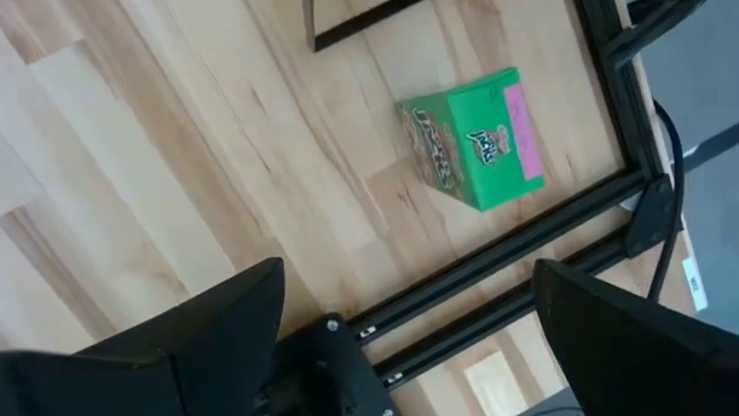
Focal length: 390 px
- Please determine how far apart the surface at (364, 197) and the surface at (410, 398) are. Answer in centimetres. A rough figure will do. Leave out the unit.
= 21
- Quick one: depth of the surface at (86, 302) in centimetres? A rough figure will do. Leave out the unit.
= 32
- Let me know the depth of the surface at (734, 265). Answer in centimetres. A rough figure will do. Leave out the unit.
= 151
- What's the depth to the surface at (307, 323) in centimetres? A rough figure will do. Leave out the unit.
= 35
